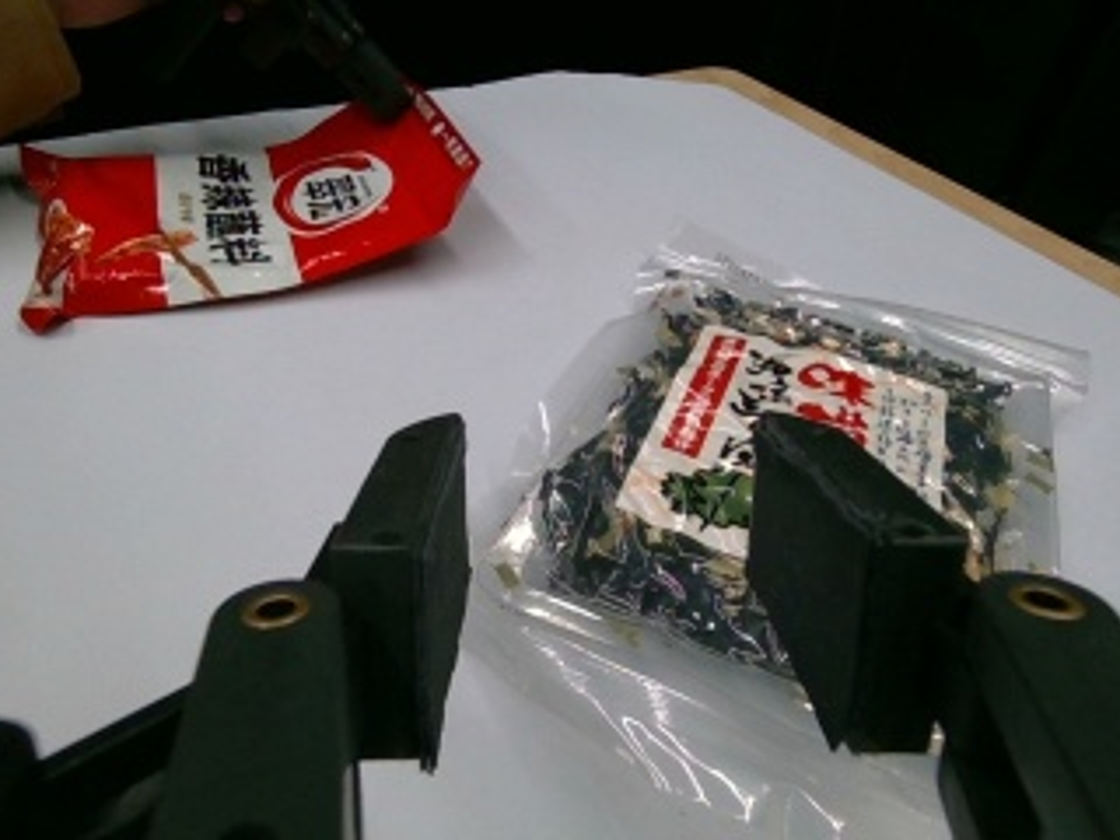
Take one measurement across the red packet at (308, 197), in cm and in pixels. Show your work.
Real span ≈ 20.5 cm
Endpoints: (42, 238), (471, 173)
Span in the image = √((471 - 42)² + (238 - 173)²) = 434 px
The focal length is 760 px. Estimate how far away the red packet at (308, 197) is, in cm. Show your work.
Depth = focal length · real span / span in the image = 760 · 20.5 / 434 = 35.9 cm
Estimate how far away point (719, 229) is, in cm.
41.4
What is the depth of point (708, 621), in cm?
22.0
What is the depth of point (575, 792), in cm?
19.5
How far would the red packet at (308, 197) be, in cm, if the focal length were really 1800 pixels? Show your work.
Depth = focal length · real span / span in the image = 1800 · 20.5 / 434 = 85.0 cm
